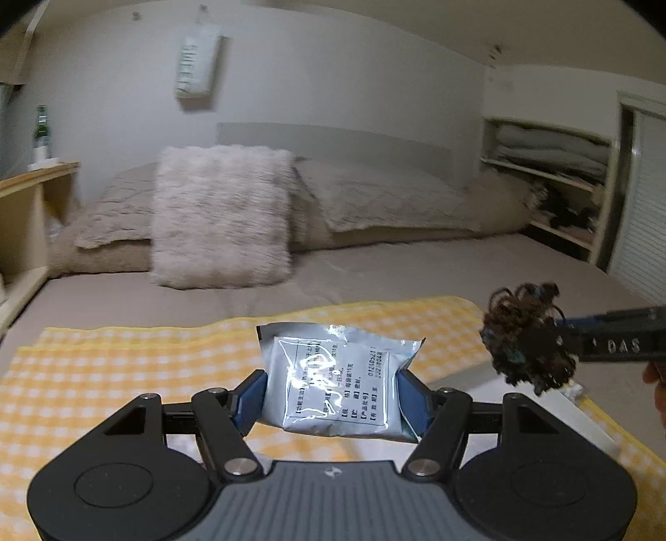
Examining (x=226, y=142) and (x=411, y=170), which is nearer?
(x=226, y=142)

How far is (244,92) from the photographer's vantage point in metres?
0.947

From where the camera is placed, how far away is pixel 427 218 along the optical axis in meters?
1.088

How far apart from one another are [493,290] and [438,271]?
176 mm

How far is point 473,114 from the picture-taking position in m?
1.377

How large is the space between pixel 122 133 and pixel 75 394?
0.985 meters

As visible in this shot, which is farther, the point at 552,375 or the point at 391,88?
the point at 391,88

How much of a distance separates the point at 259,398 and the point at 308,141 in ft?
4.069

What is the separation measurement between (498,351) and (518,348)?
1.8cm

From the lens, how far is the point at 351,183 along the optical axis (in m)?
1.012

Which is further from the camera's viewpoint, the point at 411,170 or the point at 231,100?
the point at 411,170

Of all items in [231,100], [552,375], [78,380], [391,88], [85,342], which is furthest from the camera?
[391,88]

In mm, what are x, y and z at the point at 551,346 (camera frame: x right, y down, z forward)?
(155, 30, 179)

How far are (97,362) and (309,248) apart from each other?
27.21 inches

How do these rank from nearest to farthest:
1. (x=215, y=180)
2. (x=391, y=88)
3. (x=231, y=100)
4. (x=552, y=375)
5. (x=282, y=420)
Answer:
1. (x=282, y=420)
2. (x=552, y=375)
3. (x=215, y=180)
4. (x=231, y=100)
5. (x=391, y=88)

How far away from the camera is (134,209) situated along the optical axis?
692 mm

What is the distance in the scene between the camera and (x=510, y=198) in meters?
1.312

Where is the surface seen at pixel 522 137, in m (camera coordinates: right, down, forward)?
(1.001, -0.875, 1.244)

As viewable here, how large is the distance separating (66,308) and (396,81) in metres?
1.508

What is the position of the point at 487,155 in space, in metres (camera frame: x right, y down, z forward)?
(0.900, -0.857, 1.495)

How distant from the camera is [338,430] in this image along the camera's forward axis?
132mm

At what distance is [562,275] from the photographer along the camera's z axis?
0.954m

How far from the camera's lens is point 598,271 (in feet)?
3.235
